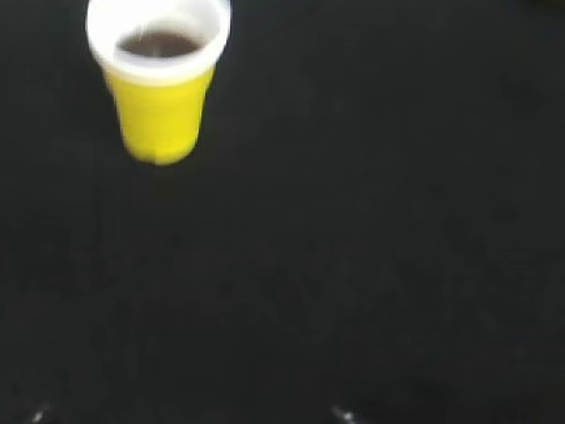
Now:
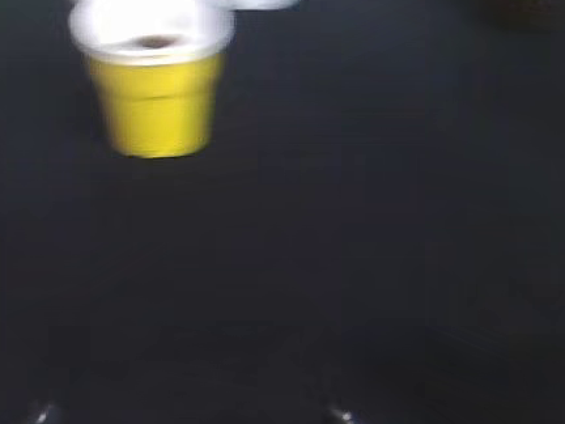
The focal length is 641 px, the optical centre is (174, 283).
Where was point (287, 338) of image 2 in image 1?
[272, 386]
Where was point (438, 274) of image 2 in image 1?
[424, 311]
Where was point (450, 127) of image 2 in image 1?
[444, 136]
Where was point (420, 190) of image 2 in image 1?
[410, 213]
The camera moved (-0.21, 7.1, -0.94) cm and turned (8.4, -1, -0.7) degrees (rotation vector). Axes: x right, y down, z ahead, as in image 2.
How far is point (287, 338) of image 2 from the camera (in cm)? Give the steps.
Same point in image 1: (272, 386)
Lens distortion: small
Without the rotation = (272, 386) rotated by (-8.4, 1, 0.7) degrees = (285, 487)
Disparity in y = 487 − 338 = 149 px
Pixels from centre = 487 − 283 = 204 px
Depth = (focal length × move down − pixels from centre × move ahead) / disparity = (641 × 7.1 − 204 × (-0.94)) / 149 = (4551.1 − (-191.76)) / 149 = 4742.86 / 149 = 31.8 cm
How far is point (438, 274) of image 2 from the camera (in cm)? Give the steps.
Same point in image 1: (424, 311)
Lens distortion: small
Without the rotation = (424, 311) rotated by (-8.4, 1, 0.7) degrees = (441, 410)
Disparity in y = 410 − 274 = 136 px
Pixels from centre = 410 − 283 = 127 px
Depth = (focal length × move down − pixels from centre × move ahead) / disparity = (641 × 7.1 − 127 × (-0.94)) / 136 = (4551.1 − (-119.38)) / 136 = 4670.48 / 136 = 34.3 cm
